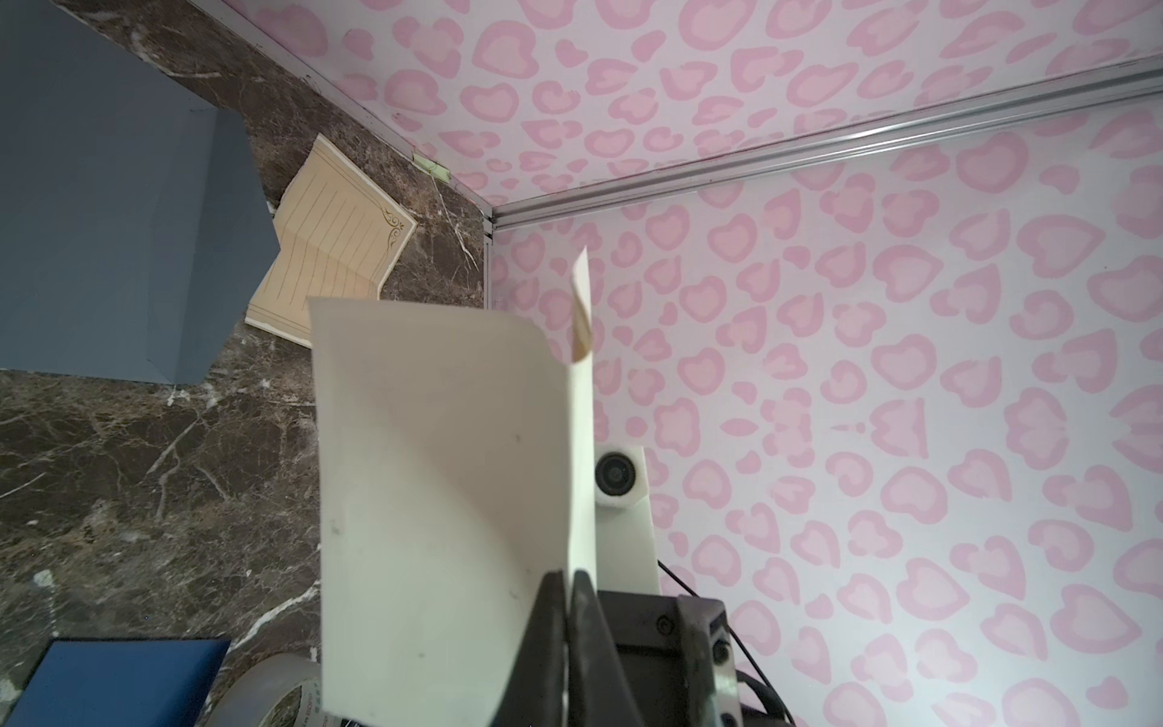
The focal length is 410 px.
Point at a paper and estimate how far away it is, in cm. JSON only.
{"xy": [345, 231], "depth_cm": 44.0}
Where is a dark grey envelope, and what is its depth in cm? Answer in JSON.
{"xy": [139, 243], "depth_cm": 29.2}
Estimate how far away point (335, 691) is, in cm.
11.6
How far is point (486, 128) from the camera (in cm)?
54.4
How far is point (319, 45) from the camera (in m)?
0.41
